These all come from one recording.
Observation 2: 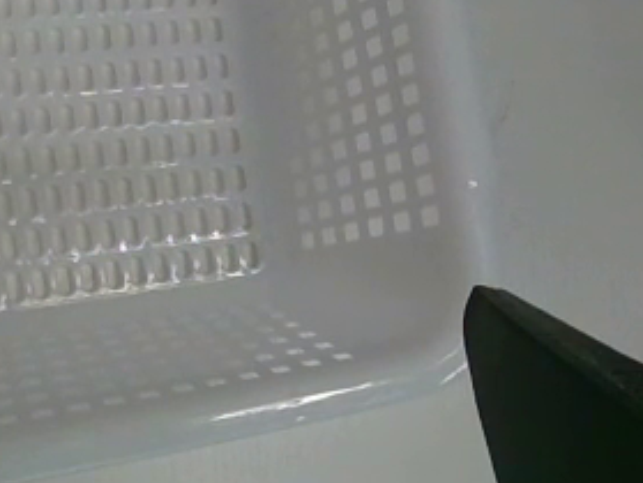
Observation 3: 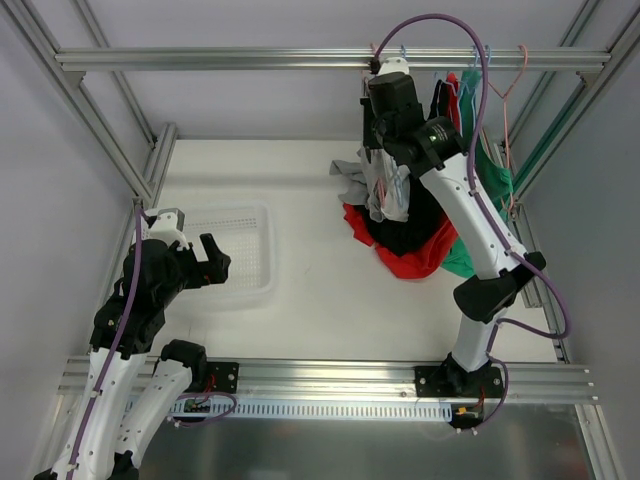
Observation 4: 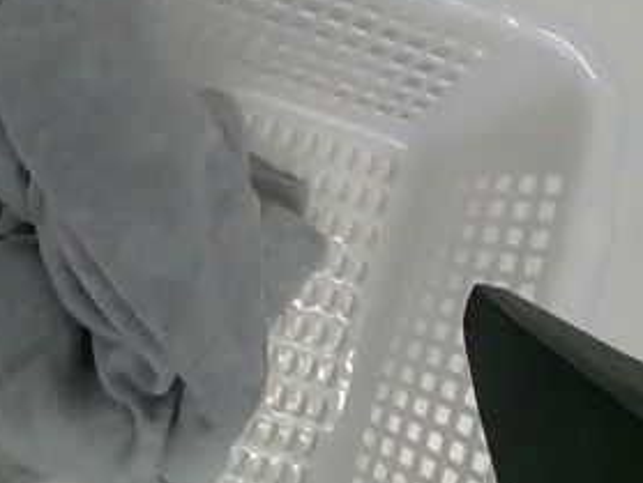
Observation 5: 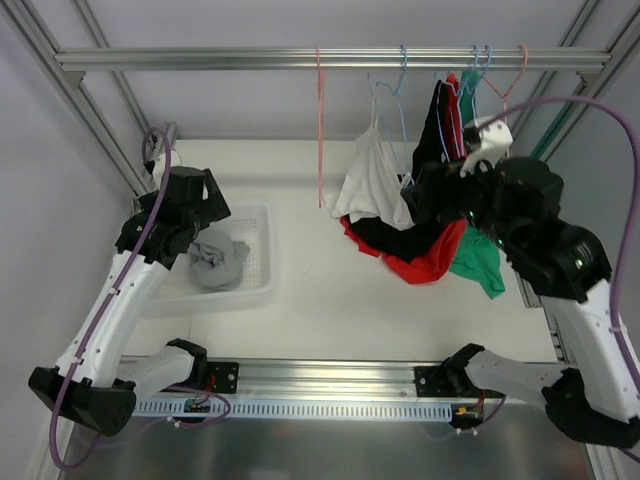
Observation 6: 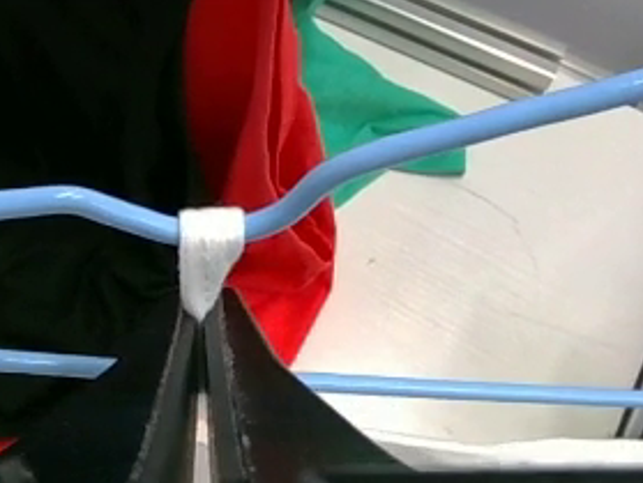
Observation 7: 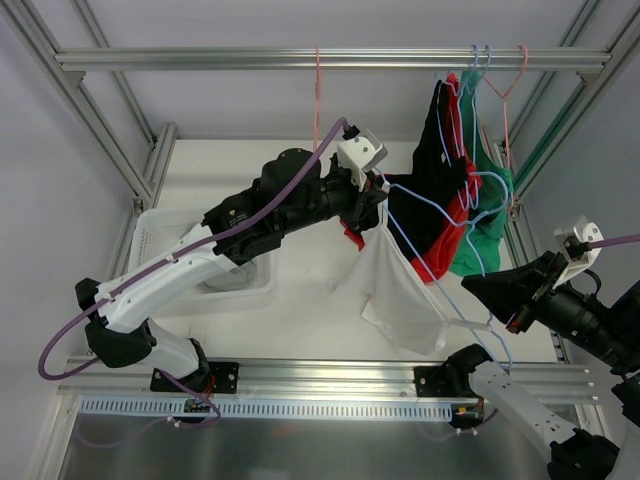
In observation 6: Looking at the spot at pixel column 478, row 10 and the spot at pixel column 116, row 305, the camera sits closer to the spot at pixel column 116, row 305.
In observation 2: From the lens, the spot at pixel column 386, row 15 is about 30.9cm away.
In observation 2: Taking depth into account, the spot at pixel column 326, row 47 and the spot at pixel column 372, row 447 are 16.7cm apart.
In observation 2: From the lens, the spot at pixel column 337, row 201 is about 33.9cm away.
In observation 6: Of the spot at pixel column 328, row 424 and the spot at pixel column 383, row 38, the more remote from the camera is the spot at pixel column 383, row 38.
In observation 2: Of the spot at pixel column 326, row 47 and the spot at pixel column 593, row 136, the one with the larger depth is the spot at pixel column 593, row 136.
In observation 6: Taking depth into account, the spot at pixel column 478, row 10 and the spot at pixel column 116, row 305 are 37.5cm apart.
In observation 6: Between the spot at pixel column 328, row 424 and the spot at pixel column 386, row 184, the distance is 56.3cm.
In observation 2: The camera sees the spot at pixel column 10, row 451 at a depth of 23.1cm.
